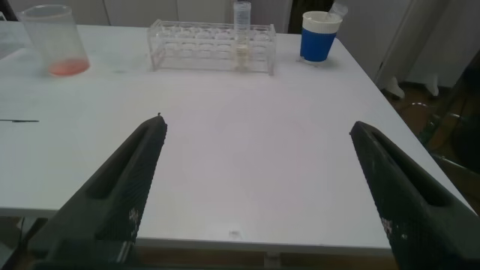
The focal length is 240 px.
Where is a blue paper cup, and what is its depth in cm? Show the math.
Location: (320, 25)
Edge pixels: (301, 36), (333, 38)
Span in the image = sqrt((333 - 301)**2 + (38 - 36)**2) = 32 px
True span ~ 6.3 cm
Distance from the camera = focal length * true span / span in the image = 240 * 6.3 / 32 = 47.2 cm
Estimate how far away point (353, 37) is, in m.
1.489
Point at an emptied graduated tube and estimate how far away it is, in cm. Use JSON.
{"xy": [242, 18], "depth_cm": 42.7}
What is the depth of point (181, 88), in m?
0.432
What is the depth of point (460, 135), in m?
1.231
